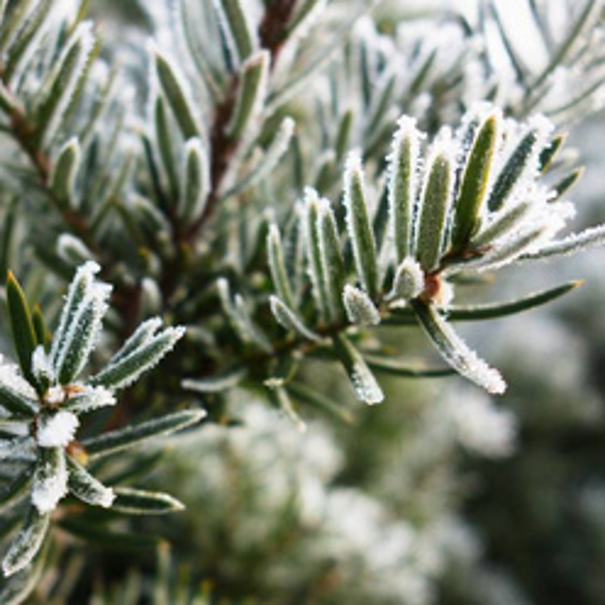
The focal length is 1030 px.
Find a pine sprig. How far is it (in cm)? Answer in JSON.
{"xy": [35, 435], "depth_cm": 14.7}
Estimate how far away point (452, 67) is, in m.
0.194
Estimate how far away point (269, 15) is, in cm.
17.7
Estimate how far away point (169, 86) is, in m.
0.173
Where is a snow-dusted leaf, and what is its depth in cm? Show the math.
Location: (359, 225)
Opposite edges: (350, 154), (372, 291)
Apparent span = √((372 - 350)² + (291 - 154)²) = 139 px
True span ≈ 2.0 cm
Depth = focal length × true span / apparent span = 1030 × 2.0 / 139 = 14.8 cm
